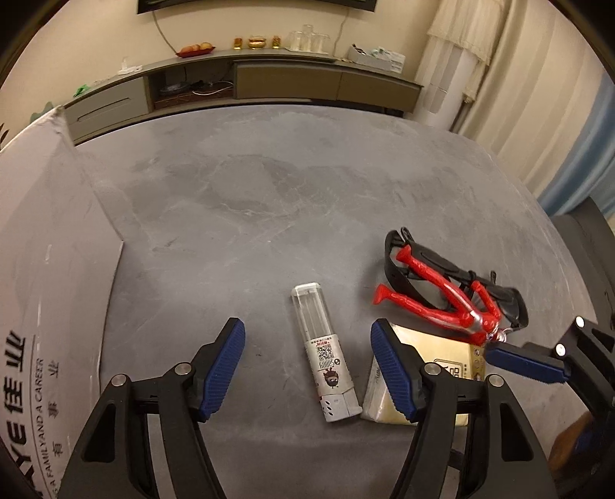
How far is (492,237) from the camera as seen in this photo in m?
0.215

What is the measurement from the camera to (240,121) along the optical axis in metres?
0.272

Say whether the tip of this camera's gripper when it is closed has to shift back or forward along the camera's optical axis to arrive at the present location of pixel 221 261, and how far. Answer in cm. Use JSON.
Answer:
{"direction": "forward", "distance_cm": 2.0}

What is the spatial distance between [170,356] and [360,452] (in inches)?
4.74

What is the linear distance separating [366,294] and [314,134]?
8.63 inches

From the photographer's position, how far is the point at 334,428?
103mm

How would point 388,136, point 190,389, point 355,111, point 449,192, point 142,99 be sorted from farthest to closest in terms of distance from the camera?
point 142,99, point 355,111, point 388,136, point 449,192, point 190,389

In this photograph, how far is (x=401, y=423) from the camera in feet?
0.294

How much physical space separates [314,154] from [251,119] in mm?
120

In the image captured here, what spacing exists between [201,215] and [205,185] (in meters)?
0.039

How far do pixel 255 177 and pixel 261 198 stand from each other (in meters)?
0.030

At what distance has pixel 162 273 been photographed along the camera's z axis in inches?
5.46

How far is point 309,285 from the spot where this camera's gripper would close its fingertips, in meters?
0.023

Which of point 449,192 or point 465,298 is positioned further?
point 449,192

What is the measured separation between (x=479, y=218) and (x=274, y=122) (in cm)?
29.3

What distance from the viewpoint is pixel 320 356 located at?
117 millimetres

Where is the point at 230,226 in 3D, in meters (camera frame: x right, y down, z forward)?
(-0.057, -0.025, 0.169)

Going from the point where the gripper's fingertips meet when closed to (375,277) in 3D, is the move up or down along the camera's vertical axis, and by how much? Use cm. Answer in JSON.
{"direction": "up", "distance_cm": 2.3}

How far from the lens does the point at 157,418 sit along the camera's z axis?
0.291 ft

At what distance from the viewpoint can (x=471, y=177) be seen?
292 millimetres

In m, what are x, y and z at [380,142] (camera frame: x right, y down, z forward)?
(0.101, -0.161, 0.284)

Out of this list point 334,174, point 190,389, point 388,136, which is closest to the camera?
point 190,389

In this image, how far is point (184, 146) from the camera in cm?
22.6

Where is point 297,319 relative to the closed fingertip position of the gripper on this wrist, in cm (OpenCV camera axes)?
(-0.5, 0.0, 0.6)

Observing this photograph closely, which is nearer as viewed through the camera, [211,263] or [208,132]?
[211,263]

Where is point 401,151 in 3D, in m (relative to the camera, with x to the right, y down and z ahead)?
(0.129, -0.149, 0.281)

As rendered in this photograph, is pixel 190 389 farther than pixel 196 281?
No
